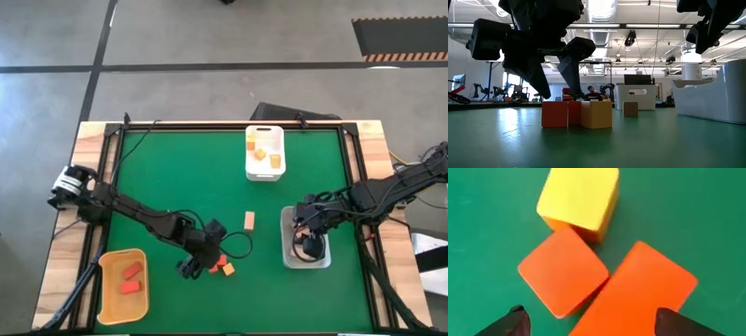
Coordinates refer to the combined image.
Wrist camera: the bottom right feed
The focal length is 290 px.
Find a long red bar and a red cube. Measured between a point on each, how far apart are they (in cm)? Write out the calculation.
Long red bar: pixel (626, 320), depth ≈ 11.4 cm
Red cube: pixel (562, 272), depth ≈ 11.9 cm
Gap in the image plane ≈ 3.1 cm
Depth gap = 11.9 - 11.4 = 0.5 cm
Total distance = √(gap in the image plane² + depth gap²) = √(3.1² + 0.5²) = 3.1 cm
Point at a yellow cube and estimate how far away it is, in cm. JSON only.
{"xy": [579, 191], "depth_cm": 11.9}
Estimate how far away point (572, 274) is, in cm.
11.8
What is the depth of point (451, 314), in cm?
15.5
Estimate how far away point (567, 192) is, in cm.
12.0
